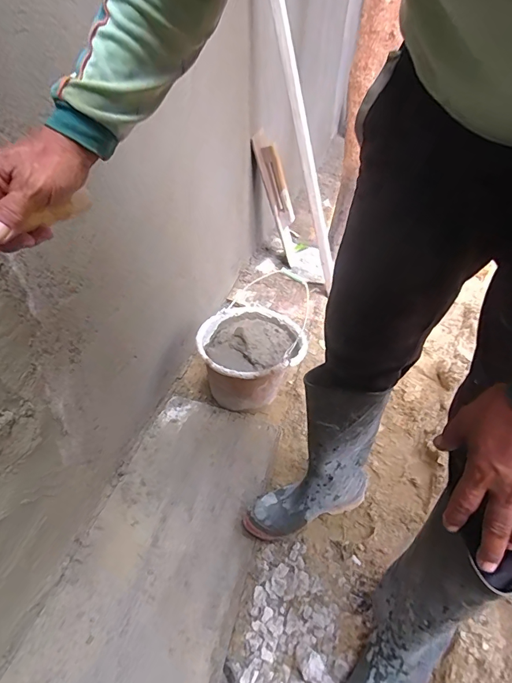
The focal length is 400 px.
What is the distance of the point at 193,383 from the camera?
119.3 cm

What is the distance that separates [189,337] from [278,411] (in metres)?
0.360

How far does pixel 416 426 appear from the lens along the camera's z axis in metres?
1.040

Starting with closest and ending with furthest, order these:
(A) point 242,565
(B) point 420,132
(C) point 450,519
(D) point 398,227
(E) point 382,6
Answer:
(C) point 450,519 → (B) point 420,132 → (D) point 398,227 → (A) point 242,565 → (E) point 382,6

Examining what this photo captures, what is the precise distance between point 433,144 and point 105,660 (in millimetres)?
911

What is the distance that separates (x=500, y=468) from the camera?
1.164 feet

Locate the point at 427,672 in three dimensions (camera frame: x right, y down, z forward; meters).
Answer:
(0.255, 0.493, 0.591)

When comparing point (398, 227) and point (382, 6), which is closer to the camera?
point (398, 227)

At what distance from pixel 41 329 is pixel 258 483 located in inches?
23.72

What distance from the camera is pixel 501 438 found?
35.8cm

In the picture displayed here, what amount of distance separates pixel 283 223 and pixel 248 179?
240mm

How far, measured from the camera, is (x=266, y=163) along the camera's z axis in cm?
153.7

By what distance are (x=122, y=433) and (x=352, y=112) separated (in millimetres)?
1420

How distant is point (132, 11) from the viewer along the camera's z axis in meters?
0.357

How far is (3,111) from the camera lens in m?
0.459

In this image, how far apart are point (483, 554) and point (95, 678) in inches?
24.66

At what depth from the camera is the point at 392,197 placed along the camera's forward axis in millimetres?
542

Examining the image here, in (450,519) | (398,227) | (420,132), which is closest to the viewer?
(450,519)

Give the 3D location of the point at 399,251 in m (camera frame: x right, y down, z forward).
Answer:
(0.203, -0.128, 0.562)

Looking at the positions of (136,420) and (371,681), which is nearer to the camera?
(371,681)

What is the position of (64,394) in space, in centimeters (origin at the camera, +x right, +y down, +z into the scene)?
(-32.9, 9.2, 68.2)

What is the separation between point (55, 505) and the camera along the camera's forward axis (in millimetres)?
715

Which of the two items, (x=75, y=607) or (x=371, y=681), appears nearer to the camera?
(x=371, y=681)
